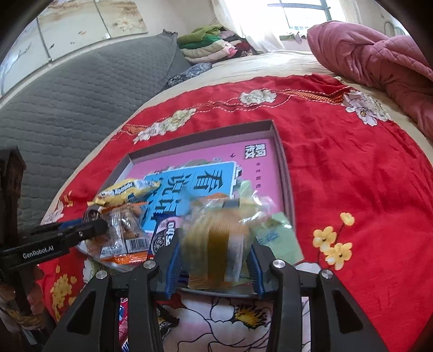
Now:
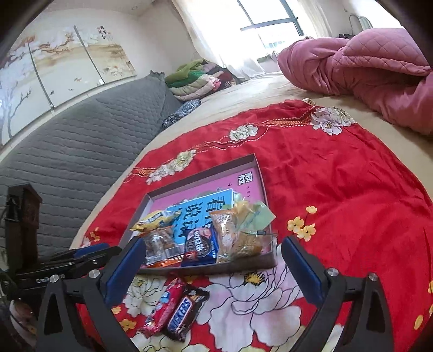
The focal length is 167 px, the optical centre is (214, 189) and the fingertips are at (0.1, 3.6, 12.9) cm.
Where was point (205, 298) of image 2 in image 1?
[172, 325]
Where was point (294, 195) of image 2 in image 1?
[325, 189]
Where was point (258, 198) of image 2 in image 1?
[273, 184]
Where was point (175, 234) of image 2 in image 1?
[147, 215]
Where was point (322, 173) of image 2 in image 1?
[362, 167]
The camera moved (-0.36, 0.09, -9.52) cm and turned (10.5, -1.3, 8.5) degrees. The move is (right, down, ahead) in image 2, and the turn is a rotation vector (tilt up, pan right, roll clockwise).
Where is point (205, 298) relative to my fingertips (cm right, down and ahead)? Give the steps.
In image 1: (172, 325)
Lens distortion: too large to triangulate
Depth ~ 17.6 cm
Right of the camera ~ -1.2 cm
Down from the camera ~ 13.7 cm
From the fingertips = (right, down, depth) - fingertips = (-1.2, 13.7, 17.6) - (0.1, 3.6, 12.9) = (-1.3, 10.1, 4.7) cm
If I closed now, would that point be between the fingertips? no
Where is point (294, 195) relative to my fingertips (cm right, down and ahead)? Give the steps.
In image 1: (325, 189)
Lens distortion: too large to triangulate
Depth ~ 23.9 cm
Right of the camera ~ 12.4 cm
Down from the camera ~ 0.9 cm
From the fingertips = (right, down, depth) - fingertips = (12.4, 0.9, 23.9) - (0.1, 3.6, 12.9) = (12.3, -2.7, 11.0) cm
If I closed now, would that point be between the fingertips? no
